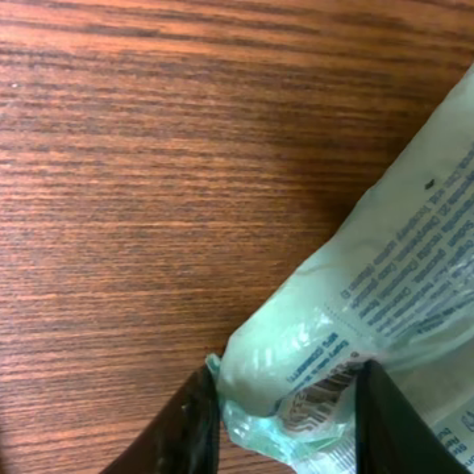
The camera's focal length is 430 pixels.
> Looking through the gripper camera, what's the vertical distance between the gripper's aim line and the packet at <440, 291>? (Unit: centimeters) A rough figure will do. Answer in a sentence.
In the wrist camera image, the vertical offset of the packet at <440, 291> from the gripper's pointing line is 3 centimetres up.
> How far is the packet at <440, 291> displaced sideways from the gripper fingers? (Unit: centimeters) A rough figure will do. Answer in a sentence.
The arm's lateral step to align the jaws with the packet at <440, 291> is 3 centimetres right.
